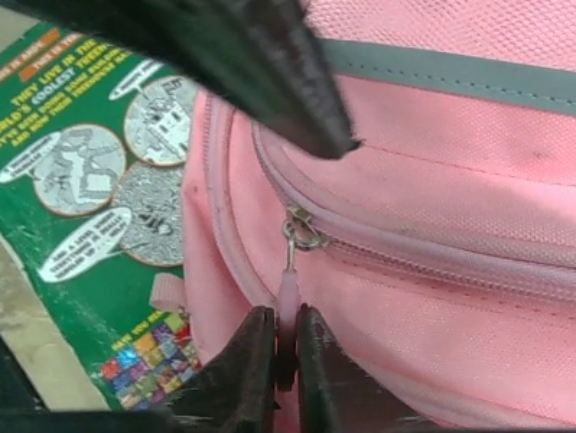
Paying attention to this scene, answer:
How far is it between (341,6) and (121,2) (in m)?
0.115

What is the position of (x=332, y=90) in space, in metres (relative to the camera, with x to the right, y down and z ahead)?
(0.006, -0.016, 0.075)

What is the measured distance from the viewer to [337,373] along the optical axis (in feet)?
0.323

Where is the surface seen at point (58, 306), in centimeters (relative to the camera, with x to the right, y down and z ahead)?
(-9.6, 3.8, 23.5)

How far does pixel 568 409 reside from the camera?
5.46 inches

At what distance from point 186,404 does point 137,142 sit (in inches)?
7.68

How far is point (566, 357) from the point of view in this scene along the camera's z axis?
0.471ft

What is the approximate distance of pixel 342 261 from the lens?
0.162 m

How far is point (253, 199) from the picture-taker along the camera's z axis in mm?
169

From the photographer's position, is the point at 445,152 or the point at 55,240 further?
the point at 55,240

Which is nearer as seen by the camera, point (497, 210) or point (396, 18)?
point (497, 210)

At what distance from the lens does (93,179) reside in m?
0.257

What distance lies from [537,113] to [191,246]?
107 mm

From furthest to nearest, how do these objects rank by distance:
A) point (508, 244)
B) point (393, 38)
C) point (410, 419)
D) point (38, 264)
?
point (38, 264) > point (393, 38) > point (508, 244) > point (410, 419)

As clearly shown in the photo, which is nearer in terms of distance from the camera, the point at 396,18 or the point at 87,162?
the point at 396,18

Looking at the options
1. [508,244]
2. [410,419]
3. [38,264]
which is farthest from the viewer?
[38,264]

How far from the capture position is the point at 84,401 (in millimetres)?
251

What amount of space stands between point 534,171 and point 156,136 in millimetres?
166

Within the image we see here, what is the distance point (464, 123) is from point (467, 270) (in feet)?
0.136

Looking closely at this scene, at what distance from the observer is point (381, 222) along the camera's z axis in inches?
6.02

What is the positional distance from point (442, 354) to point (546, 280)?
33 millimetres

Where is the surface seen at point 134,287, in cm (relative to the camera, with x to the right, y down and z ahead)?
(-6.4, 3.0, 23.5)

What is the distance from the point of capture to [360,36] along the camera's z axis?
0.560ft
